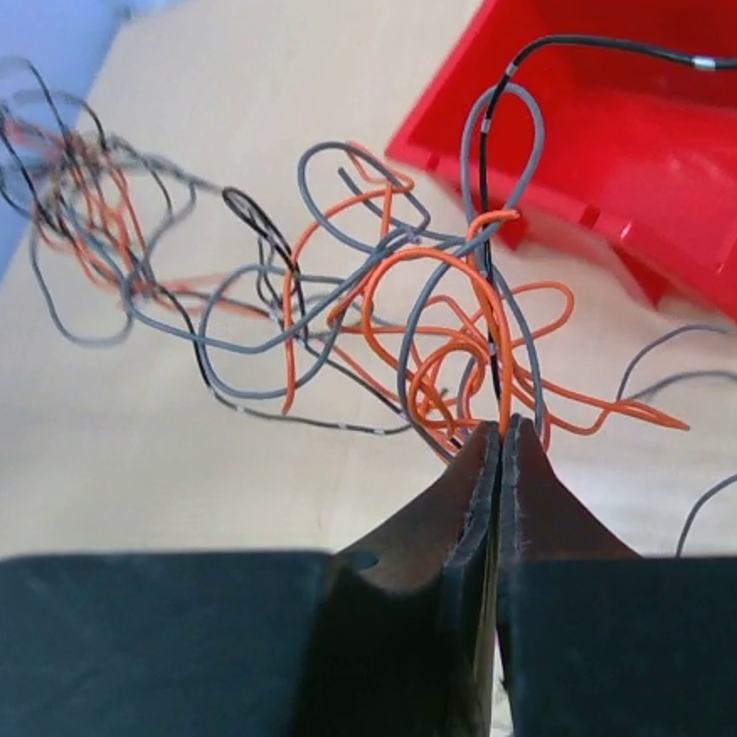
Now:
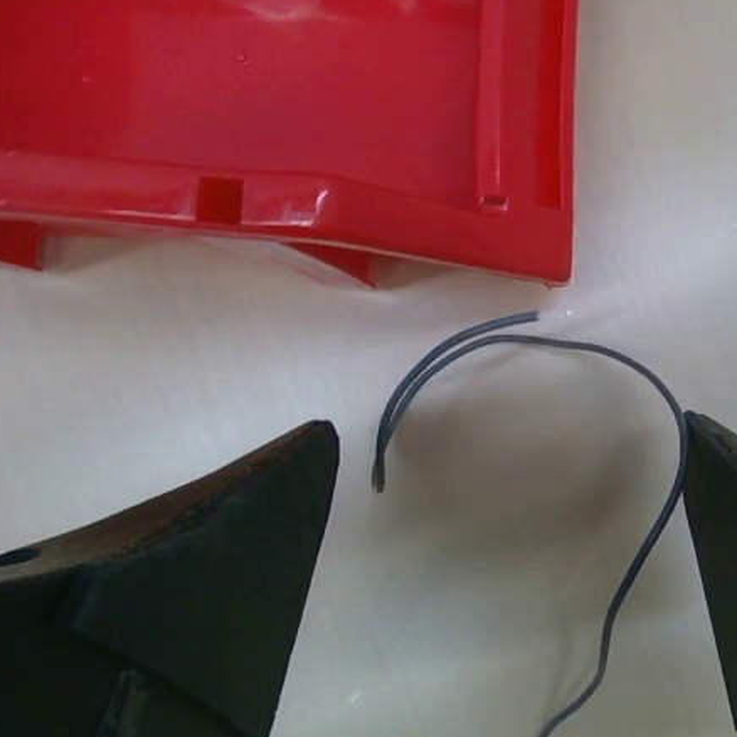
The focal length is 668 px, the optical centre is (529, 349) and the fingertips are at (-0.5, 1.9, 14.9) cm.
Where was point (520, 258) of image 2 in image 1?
[720, 300]
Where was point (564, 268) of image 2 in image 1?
out of view
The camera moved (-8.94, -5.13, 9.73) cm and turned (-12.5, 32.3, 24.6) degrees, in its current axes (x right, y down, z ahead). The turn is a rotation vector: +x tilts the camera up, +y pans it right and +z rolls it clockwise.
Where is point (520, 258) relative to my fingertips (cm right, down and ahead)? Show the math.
Same point in image 1: (720, 300)
Lens distortion: small
Without the rotation = (720, 300) rotated by (12.5, -32.3, -24.6) degrees = (268, 151)
Shift in x = 268 − 520 = -252 px
Pixels from centre = 268 − 529 = -261 px
Depth = (focal length × move right − pixels from centre × move ahead) ÷ shift = (668 × (-8.94) − (-261) × 9.73) ÷ (-252) = (-5971.92 − (-2539.53)) ÷ (-252) = -3432.39 ÷ (-252) = 13.6 cm
Right of the camera = (x − centre x) × depth ÷ focal length = (520 − 529) × 13.6 ÷ 668 = -0.2 cm
Down from the camera = (y − centre y) × depth ÷ focal length = (258 − 349) × 13.6 ÷ 668 = -1.9 cm
From the fingertips = (right, down, depth) − fingertips = (-0.2, -1.9, 13.6) − (-0.5, 1.9, 14.9) = (0.3, -3.8, -1.3) cm
Would the fingertips close on that exact spot? no
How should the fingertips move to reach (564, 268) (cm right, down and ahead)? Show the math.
Same point in image 1: out of view, so can't triangulate
Depth by eye ≈ 14.9 cm
Right of the camera = (x − centre x) × depth ÷ focal length = (564 − 529) × 14.9 ÷ 668 = 0.8 cm
Down from the camera = (y − centre y) × depth ÷ focal length = (268 − 349) × 14.9 ÷ 668 = -1.8 cm
From the fingertips = (right, down, depth) − fingertips = (0.8, -1.8, 14.9) − (-0.5, 1.9, 14.9) = (1.3, -3.7, 0.0) cm
Would the fingertips close on that exact spot? no
